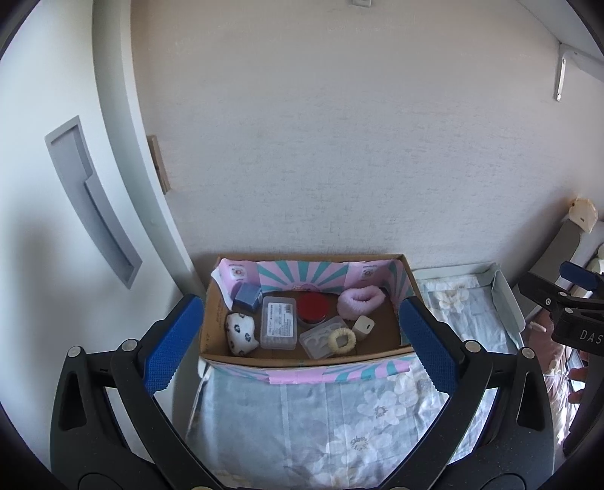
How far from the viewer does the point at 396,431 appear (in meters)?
0.26

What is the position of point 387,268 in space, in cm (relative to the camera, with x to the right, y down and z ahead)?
(14.7, 3.1, 37.6)

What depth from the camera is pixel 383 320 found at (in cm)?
38.0

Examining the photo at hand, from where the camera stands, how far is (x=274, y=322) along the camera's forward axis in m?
0.35

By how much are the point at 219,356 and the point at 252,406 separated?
0.12 m

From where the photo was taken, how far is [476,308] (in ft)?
1.30

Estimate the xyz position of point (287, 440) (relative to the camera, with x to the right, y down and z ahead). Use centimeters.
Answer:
(-2.0, 29.3, 26.7)

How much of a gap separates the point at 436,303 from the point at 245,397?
40.5 cm

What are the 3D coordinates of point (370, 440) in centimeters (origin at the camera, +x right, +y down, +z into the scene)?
(11.0, 30.1, 26.2)

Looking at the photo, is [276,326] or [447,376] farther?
[276,326]

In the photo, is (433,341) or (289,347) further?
(289,347)

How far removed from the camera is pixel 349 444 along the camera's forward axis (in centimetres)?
26.1

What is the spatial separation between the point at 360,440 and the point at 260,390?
0.18 metres

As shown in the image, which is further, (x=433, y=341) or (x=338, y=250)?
(x=338, y=250)

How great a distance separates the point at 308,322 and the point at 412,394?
228mm

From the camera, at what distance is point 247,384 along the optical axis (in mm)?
321

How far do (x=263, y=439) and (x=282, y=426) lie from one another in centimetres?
3.7

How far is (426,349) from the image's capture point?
75 millimetres

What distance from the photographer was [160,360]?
6.4cm

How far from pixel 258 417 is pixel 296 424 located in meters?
0.06

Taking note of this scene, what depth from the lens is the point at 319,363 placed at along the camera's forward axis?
0.27 m
